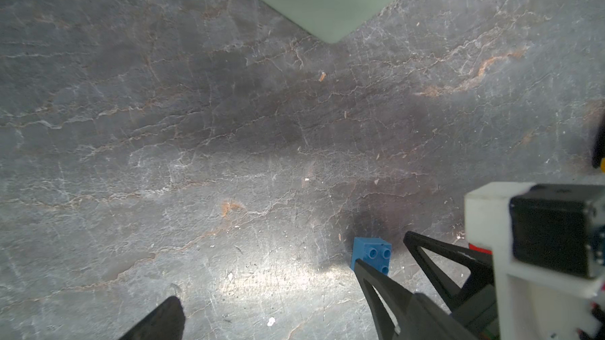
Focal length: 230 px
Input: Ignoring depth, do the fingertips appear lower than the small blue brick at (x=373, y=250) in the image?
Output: yes
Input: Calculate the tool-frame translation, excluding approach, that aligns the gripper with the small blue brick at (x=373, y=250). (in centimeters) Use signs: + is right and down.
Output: (+7.8, +6.4)
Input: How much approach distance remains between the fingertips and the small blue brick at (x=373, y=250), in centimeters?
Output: 10.5
